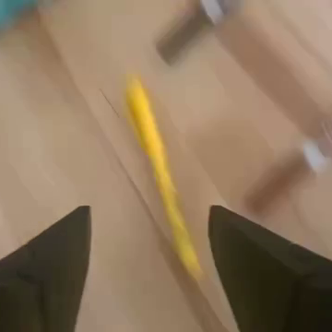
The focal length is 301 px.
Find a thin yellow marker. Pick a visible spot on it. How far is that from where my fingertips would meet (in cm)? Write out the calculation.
Where the fingertips would meet: pixel (152, 219), depth ≈ 10.9 cm
Thin yellow marker: pixel (160, 175), depth ≈ 20.2 cm
Ahead = object depth - fingertip depth = 20.2 - 10.9 = 9.3 cm
Right of the fingertips ≈ 1.4 cm
Down from the fingertips ≈ -1.3 cm
Distance = √(ahead² + right² + down²) = √(9.3² + 1.4² + (-1.3)²) = 9.5 cm
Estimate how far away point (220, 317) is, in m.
0.182
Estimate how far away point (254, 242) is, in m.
0.077
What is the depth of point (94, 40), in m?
0.241
